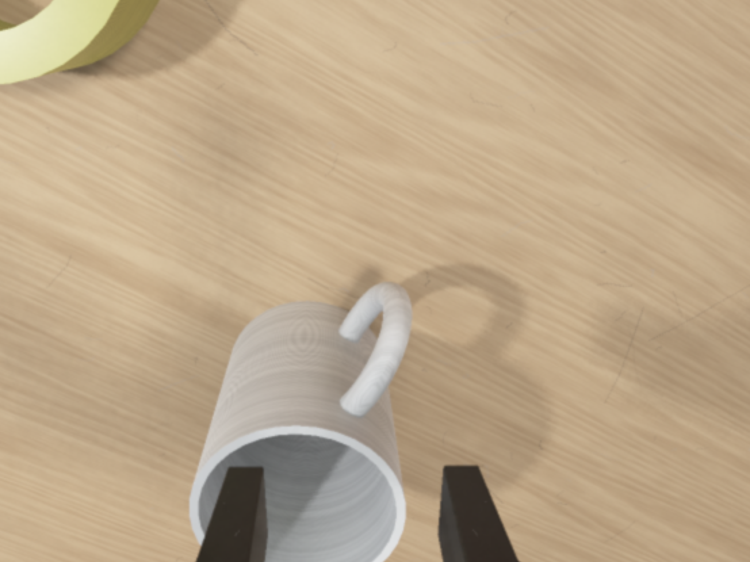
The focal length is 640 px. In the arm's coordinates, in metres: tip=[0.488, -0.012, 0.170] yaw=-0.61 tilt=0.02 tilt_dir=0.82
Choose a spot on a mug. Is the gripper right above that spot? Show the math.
Mug: at (310, 474)
Spot straight below the gripper: (342, 246)
Gap right in the picture ~ -0.015 m
Gap up in the picture ~ -0.095 m
Picture right, in the arm's axes = (cos(yaw), sin(yaw)) = (cos(-0.61), sin(-0.61)) = (0.820, -0.573)
Picture up, in the arm's axes = (-sin(yaw), cos(yaw)) = (0.573, 0.820)
Move = gap right * picture right + gap up * picture up = -0.015 * (0.820, -0.573) + (-0.095) * (0.573, 0.820) = (-0.067, -0.069) m
Goal = tip + move = (0.488, -0.012) + (-0.067, -0.069) = (0.421, -0.081) m
Distance to move = sqrt((-0.067)**2 + (-0.069)**2) = 0.096 m
Lined up (within 0.02 m)? 0.096 >= 0.02, so no
